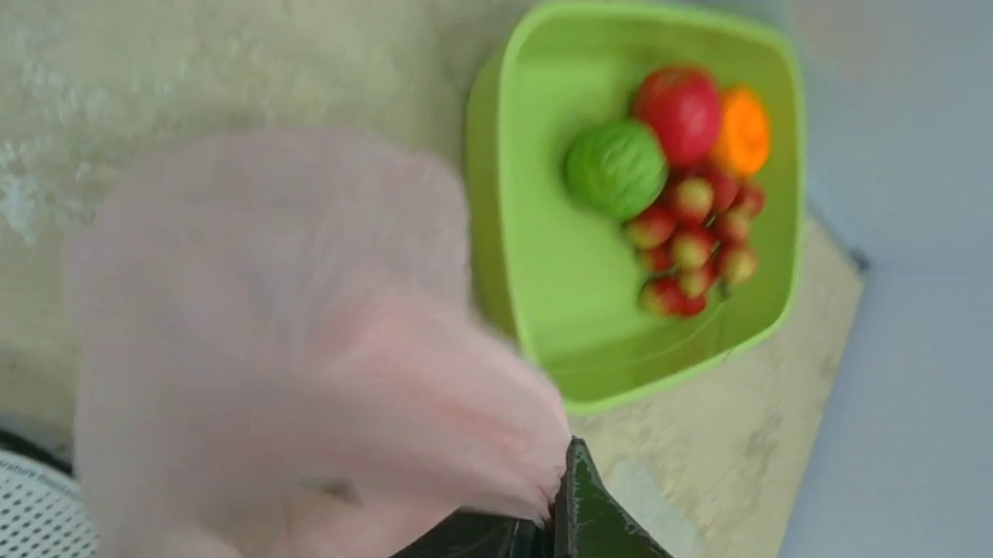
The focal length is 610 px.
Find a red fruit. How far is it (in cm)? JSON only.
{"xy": [678, 100], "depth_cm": 47.7}
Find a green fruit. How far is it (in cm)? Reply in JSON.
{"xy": [615, 166], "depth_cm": 44.6}
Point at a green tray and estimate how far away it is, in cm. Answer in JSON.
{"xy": [560, 277], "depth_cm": 50.5}
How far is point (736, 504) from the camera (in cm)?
76.9
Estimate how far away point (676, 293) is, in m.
0.561
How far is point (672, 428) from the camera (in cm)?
65.1
